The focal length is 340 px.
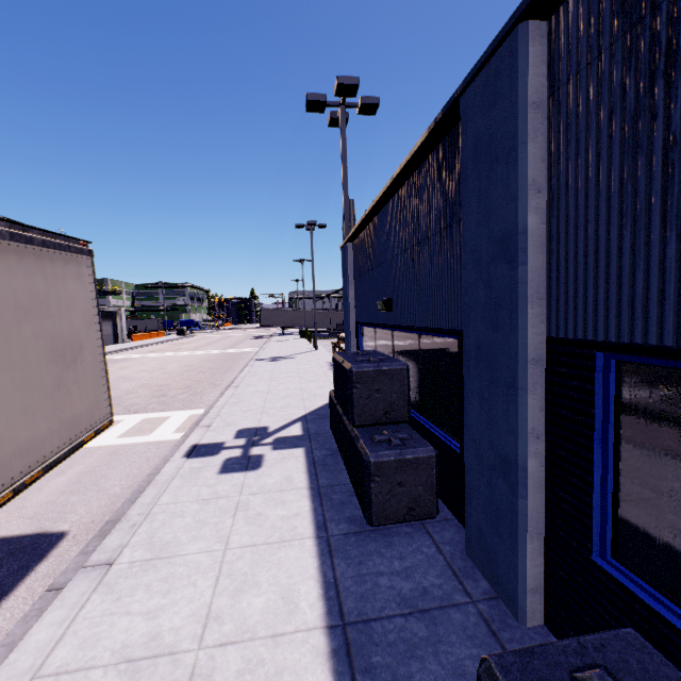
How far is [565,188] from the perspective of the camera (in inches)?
99.4

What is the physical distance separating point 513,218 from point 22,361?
16.8 feet

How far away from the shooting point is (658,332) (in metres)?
1.94

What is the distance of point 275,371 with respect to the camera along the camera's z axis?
17281 millimetres

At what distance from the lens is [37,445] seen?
3.87 m

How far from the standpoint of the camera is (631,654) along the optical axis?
5.75 ft

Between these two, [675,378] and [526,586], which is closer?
[675,378]

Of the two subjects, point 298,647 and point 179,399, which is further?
point 179,399

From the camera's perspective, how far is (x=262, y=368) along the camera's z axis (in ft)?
60.8

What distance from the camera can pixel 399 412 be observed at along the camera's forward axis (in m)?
5.38

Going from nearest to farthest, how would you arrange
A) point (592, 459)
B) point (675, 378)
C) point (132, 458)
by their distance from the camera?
point (675, 378)
point (592, 459)
point (132, 458)

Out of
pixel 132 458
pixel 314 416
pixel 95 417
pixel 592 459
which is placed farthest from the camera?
pixel 314 416

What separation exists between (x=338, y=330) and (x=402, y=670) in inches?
1607

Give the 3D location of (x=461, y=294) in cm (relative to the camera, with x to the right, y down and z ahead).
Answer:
(146, -56, 411)

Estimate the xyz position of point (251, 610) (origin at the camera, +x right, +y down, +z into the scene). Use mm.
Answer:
(-848, 2573, 3248)

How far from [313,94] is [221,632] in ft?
43.2

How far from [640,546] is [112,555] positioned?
5.16 meters

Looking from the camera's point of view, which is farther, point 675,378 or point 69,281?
point 69,281

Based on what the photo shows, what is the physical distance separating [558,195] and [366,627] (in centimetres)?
395

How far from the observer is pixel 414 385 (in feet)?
20.3

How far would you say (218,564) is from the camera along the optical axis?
12.7 ft

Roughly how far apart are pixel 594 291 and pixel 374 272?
600cm

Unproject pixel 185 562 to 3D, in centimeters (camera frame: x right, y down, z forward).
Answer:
(-179, 256, 393)
